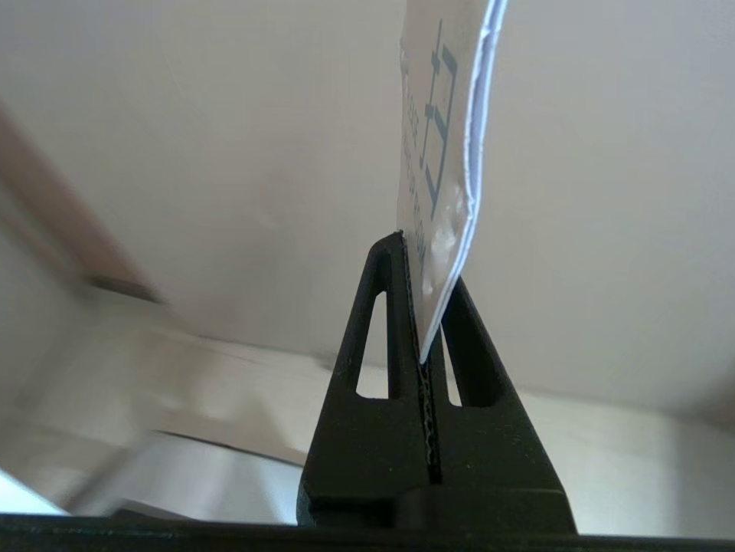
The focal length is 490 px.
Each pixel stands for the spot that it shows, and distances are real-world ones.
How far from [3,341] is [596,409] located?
3.584 ft

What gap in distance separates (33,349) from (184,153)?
72.8 centimetres

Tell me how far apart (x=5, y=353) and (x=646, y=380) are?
1144mm

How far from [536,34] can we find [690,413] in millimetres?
651

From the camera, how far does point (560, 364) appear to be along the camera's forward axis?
0.729 metres

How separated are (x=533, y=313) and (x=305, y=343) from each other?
0.409 m

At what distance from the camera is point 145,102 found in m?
0.504

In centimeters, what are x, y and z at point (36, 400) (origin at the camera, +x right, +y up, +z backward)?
(-67.7, -25.4, -98.4)

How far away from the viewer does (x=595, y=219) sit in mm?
487

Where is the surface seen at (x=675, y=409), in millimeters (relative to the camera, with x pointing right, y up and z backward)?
(471, -204, -751)

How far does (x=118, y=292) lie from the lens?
107.2cm

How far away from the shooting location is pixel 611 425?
75.7 centimetres

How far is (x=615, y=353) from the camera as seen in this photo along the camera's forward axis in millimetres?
672

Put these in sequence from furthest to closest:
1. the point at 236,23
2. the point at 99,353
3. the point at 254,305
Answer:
the point at 99,353 → the point at 254,305 → the point at 236,23

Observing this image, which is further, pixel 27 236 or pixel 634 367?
pixel 27 236

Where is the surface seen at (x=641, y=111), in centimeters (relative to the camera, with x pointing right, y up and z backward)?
(21.5, 12.9, -38.6)

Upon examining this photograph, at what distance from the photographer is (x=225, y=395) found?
2.952 feet

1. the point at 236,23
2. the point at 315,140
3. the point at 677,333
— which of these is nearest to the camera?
the point at 236,23

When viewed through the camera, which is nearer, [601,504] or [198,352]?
[601,504]

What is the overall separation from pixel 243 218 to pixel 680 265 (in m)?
0.501

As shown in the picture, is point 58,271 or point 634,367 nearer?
point 634,367

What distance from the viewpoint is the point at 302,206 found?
22.77 inches

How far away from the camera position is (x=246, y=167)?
0.548 metres
